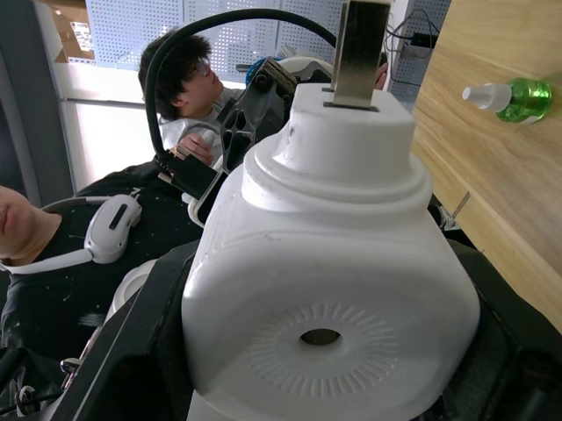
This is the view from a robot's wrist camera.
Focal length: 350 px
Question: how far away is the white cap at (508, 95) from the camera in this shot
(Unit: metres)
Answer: Roughly 0.351 metres from the viewpoint.

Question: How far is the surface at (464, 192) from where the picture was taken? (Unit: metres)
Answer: Looks like 0.472 metres.

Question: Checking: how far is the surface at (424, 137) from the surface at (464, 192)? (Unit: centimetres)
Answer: Around 15.7 centimetres, point to point.

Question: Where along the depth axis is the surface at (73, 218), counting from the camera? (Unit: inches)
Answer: Somewhere near 30.6 inches.

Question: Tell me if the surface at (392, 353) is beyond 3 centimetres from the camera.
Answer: Yes.

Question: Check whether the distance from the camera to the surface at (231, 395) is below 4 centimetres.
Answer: No.

